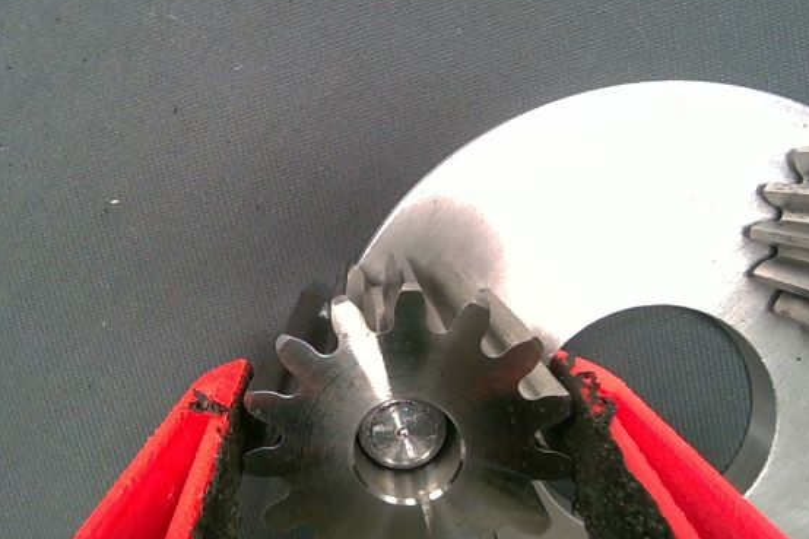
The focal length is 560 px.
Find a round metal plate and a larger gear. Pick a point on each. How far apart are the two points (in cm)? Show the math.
Round metal plate: pixel (612, 200), depth ≈ 10.8 cm
Larger gear: pixel (416, 498), depth ≈ 8.3 cm
Gap in the image plane ≈ 6.1 cm
Depth gap = 10.8 − 8.3 = 2.5 cm
Straight-line distance = √(gap in the image plane² + depth gap²) = √(6.1² + 2.5²) = 6.6 cm
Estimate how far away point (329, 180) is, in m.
0.114
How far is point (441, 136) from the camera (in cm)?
11.3
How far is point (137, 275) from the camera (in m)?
0.117
